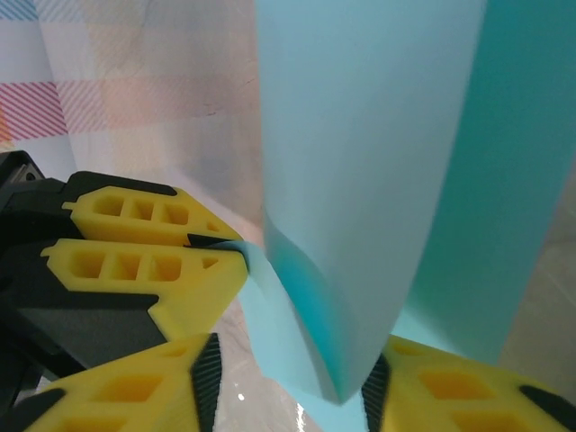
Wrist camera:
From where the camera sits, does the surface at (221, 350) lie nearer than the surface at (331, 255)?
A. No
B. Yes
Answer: A
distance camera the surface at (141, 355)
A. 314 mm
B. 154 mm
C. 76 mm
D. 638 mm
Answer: C
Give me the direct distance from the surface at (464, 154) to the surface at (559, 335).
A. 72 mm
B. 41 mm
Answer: B
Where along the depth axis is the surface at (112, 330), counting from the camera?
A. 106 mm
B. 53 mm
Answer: A
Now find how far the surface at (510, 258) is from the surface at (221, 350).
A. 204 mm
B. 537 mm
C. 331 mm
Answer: A
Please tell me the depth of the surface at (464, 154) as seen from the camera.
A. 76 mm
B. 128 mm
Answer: A
